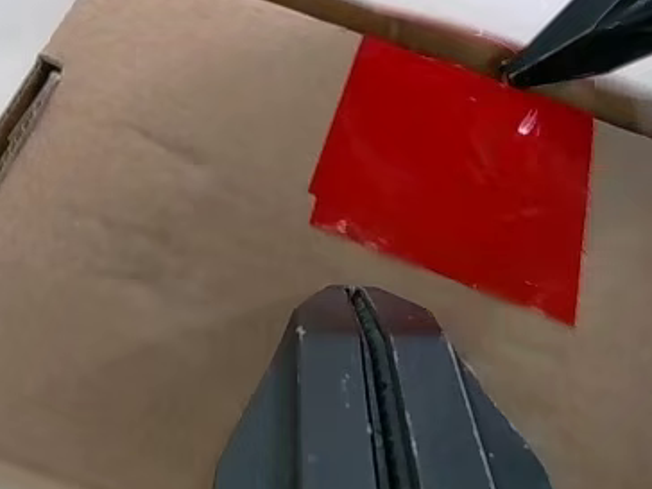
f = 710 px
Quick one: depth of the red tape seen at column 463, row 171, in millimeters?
Along the camera's viewing axis, the red tape seen at column 463, row 171 is 116 millimeters out.
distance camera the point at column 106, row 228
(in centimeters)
The depth of the point at column 106, row 228 is 10.1 centimeters.
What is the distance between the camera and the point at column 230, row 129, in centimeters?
The distance from the camera to the point at column 230, row 129 is 11.1 centimeters.
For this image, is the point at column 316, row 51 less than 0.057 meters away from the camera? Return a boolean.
false
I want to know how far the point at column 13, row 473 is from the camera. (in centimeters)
The point at column 13, row 473 lies at roughly 8.7 centimeters from the camera.
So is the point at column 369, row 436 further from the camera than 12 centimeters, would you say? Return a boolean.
false
